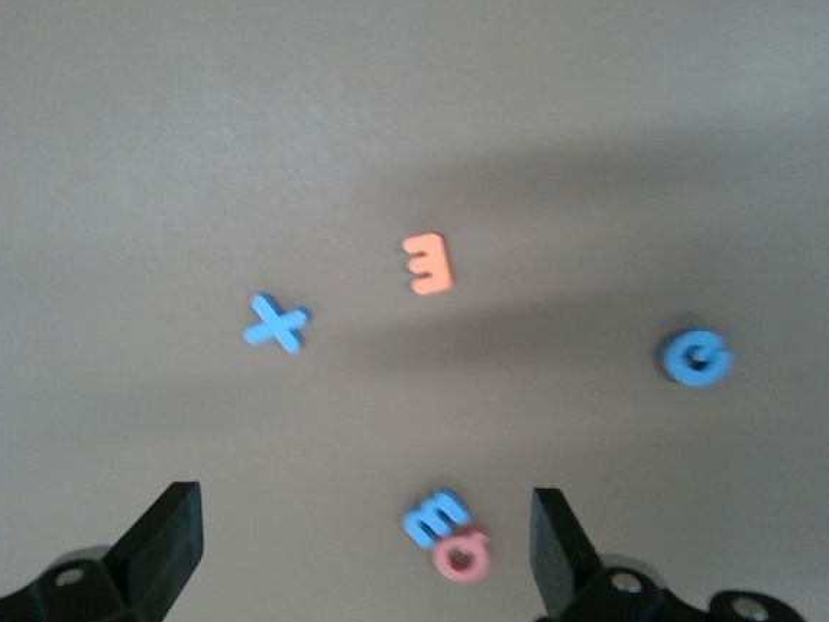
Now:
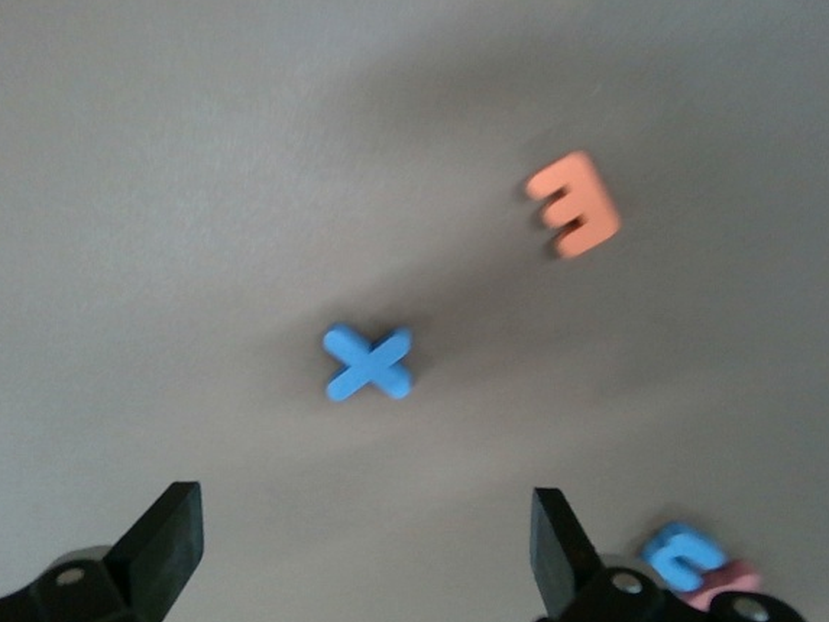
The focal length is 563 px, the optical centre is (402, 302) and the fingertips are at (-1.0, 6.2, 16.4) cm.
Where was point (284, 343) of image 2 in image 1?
[225, 295]
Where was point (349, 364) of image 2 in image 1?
[264, 320]
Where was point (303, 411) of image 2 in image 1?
[223, 344]
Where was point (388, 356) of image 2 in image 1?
[290, 323]
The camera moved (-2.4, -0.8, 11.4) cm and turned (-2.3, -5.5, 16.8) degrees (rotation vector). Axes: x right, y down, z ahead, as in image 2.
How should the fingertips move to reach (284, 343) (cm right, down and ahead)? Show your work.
Match in image 1: (225, 295)
Lens distortion: small
Without the rotation = (225, 295) rotated by (2.3, 5.5, -16.8) degrees = (284, 316)
Shift in y = 316 - 343 = -27 px
Pixels from centre = 316 - 302 = 14 px
Depth = (focal length * move down - pixels from centre * move ahead) / shift = (563 * (-0.8) - 14 * 11.4) / (-27) = (-450.4 - 159.6) / (-27) = -610 / (-27) = 22.6 cm
Right of the camera = (x - centre x) * depth / focal length = (284 - 402) * 22.6 / 563 = -4.7 cm
Down from the camera = (y - centre y) * depth / focal length = (343 - 302) * 22.6 / 563 = 1.6 cm
From the fingertips = (right, down, depth) - fingertips = (-4.7, 1.6, 22.6) - (-1.0, 6.2, 16.4) = (-3.7, -4.6, 6.2) cm
Between the fingers? no
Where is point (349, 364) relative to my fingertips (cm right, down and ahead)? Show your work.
Match in image 1: (264, 320)
Lens distortion: small
Without the rotation = (264, 320) rotated by (2.3, 5.5, -16.8) degrees = (327, 328)
Shift in y = 328 - 364 = -36 px
Pixels from centre = 328 - 302 = 26 px
Depth = (focal length * move down - pixels from centre * move ahead) / shift = (563 * (-0.8) - 26 * 11.4) / (-36) = (-450.4 - 296.4) / (-36) = -746.8 / (-36) = 20.7 cm
Right of the camera = (x - centre x) * depth / focal length = (349 - 402) * 20.7 / 563 = -1.9 cm
Down from the camera = (y - centre y) * depth / focal length = (364 - 302) * 20.7 / 563 = 2.3 cm
From the fingertips = (right, down, depth) - fingertips = (-1.9, 2.3, 20.7) - (-1.0, 6.2, 16.4) = (-0.9, -3.9, 4.3) cm
Between the fingers? no
